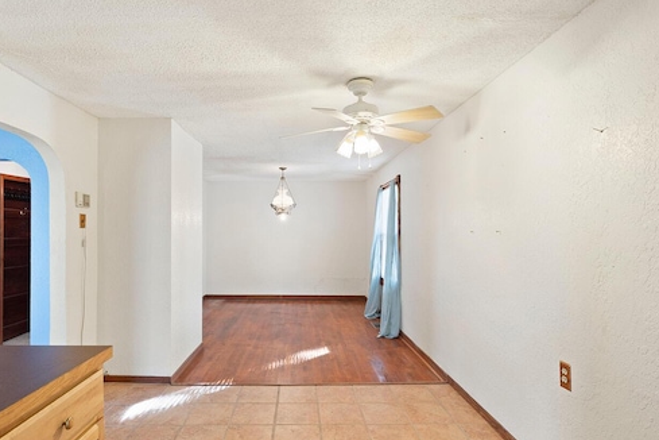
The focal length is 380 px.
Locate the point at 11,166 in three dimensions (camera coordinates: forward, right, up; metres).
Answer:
(4.29, -3.78, 0.63)

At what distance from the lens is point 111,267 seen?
3.18 m

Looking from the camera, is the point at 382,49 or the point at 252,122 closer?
the point at 382,49

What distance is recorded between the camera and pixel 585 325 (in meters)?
1.81

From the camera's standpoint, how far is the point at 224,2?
1.66 metres

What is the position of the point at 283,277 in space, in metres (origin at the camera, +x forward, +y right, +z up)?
(7.47, -0.93, -1.13)

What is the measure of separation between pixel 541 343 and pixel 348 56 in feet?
6.12

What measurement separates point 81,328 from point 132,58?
217 cm

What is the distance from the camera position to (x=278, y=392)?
10.1 feet

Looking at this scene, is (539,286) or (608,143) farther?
(539,286)

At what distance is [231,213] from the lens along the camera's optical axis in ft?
24.4

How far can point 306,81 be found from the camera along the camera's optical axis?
2.53 metres

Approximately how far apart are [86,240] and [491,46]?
3.19 meters

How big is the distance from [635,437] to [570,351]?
417 millimetres

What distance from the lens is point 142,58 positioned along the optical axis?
2.14 metres

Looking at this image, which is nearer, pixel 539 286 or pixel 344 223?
pixel 539 286

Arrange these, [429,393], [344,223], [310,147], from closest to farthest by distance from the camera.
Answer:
[429,393] → [310,147] → [344,223]

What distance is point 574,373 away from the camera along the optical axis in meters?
1.86

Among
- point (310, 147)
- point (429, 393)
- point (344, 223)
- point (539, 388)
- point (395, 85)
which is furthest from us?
point (344, 223)

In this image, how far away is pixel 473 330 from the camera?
2906mm

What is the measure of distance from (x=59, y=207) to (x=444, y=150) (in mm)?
3155

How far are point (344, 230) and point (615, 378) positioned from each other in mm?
6044

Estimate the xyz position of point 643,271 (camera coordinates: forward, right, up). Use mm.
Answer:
(1531, 1168, -198)
